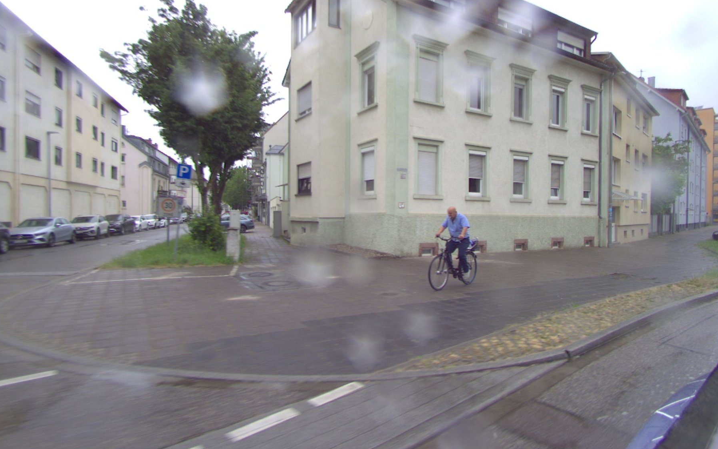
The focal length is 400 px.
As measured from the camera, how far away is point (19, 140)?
23.6m

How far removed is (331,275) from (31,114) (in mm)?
27037

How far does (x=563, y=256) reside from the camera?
14.9 m

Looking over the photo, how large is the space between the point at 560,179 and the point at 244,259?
49.4ft

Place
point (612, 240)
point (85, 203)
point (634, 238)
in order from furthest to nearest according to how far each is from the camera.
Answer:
point (85, 203) → point (634, 238) → point (612, 240)

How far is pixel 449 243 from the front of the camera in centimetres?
841

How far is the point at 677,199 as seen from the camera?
36666mm

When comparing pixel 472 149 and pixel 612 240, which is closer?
pixel 472 149

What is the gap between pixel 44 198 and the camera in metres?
27.2

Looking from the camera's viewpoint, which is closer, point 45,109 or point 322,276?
point 322,276

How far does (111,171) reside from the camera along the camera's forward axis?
40.3 m

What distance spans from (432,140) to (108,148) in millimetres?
37378

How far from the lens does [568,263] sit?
12.8 meters

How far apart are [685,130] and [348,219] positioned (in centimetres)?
4675

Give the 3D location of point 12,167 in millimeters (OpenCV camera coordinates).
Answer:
(-20636, -3261, 23008)

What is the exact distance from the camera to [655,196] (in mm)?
30201

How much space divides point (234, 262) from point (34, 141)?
2375cm

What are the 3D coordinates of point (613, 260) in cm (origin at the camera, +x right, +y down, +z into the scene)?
(877, 118, 1391)

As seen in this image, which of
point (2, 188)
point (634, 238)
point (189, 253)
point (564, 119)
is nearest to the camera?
point (189, 253)

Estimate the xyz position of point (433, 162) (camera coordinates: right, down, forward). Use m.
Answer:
(2.82, -2.26, 15.02)

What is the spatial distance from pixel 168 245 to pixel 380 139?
939cm

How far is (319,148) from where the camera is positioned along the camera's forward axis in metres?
16.4

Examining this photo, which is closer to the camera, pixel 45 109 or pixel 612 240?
pixel 612 240
